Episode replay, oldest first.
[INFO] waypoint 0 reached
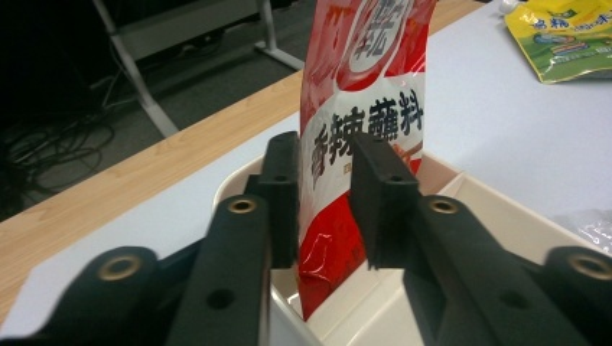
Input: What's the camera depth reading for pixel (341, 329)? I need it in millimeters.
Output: 167
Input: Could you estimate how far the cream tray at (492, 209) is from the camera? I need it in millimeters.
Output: 187
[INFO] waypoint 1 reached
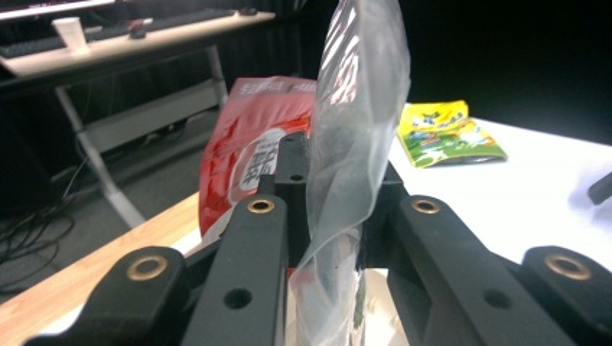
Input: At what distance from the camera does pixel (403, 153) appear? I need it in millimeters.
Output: 524
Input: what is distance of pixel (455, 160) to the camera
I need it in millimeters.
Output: 496
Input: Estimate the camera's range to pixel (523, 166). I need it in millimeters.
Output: 472
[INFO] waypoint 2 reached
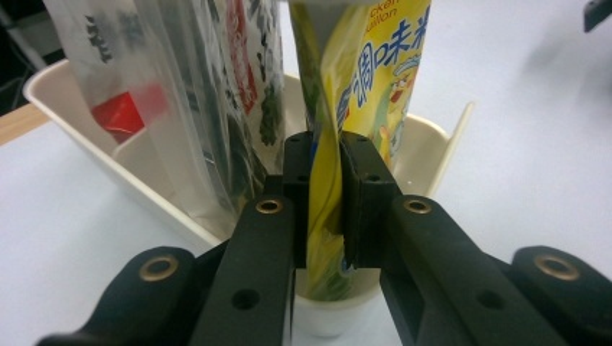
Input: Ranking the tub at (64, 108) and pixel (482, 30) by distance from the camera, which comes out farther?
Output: pixel (482, 30)
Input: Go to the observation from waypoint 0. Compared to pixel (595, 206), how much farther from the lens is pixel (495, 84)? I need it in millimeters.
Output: 124
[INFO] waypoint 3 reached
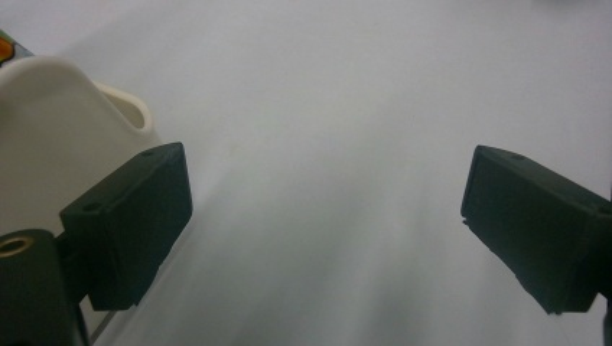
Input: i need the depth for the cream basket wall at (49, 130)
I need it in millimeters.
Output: 76
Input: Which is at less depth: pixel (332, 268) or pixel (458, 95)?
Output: pixel (332, 268)
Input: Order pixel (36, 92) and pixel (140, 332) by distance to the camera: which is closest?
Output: pixel (36, 92)
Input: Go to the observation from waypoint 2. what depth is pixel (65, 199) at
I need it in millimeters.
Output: 247
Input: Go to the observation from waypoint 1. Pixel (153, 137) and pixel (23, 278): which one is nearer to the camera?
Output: pixel (23, 278)
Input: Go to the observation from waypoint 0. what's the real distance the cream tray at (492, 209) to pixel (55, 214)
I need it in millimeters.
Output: 367
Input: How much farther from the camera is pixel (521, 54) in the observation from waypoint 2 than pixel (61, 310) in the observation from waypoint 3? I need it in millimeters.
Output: 296
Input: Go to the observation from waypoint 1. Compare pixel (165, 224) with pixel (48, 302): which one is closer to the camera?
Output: pixel (48, 302)
